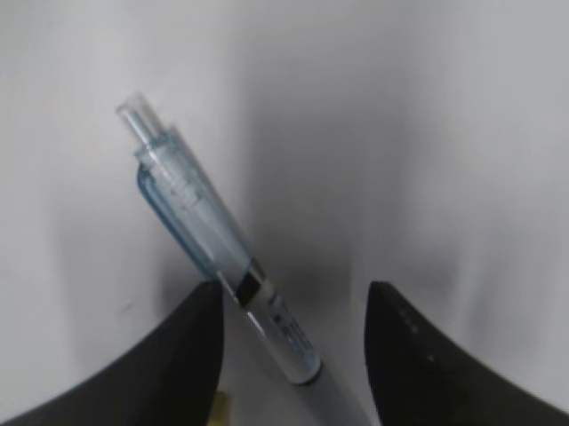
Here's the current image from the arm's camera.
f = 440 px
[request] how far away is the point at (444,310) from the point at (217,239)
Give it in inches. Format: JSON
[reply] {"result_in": 3.0}
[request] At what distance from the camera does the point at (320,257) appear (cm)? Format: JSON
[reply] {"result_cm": 12.9}
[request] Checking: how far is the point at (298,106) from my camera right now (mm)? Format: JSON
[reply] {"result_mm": 115}
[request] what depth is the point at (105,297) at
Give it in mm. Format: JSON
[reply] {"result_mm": 129}
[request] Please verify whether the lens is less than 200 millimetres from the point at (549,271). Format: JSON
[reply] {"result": true}
